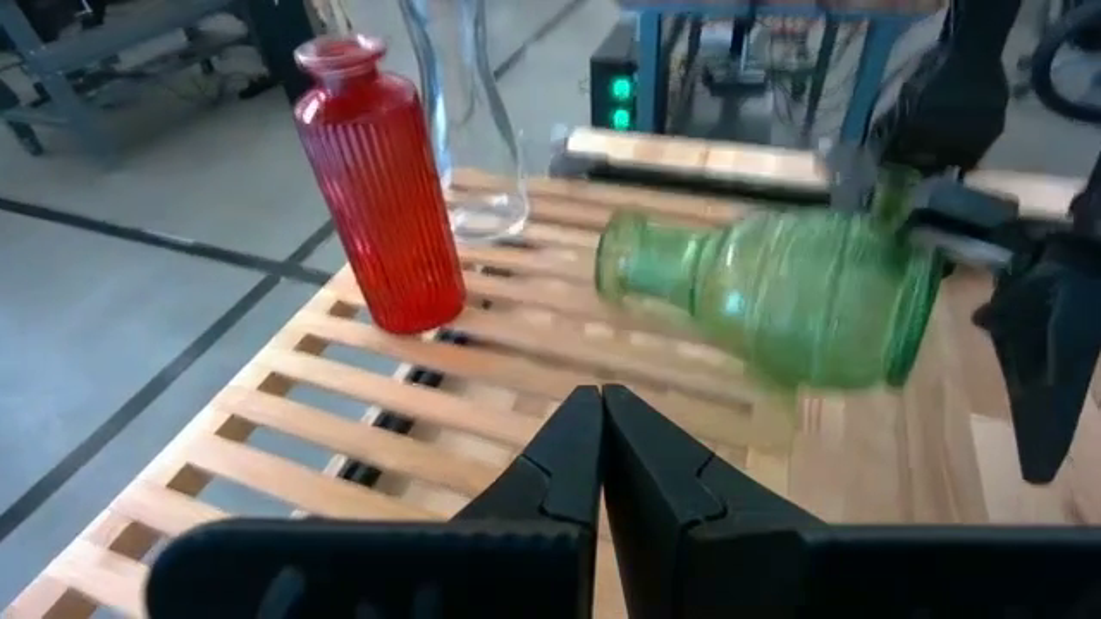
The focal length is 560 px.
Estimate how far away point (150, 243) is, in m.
2.219
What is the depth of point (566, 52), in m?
3.375
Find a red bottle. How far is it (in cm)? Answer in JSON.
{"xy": [356, 114], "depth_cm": 21.2}
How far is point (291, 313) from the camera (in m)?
1.854
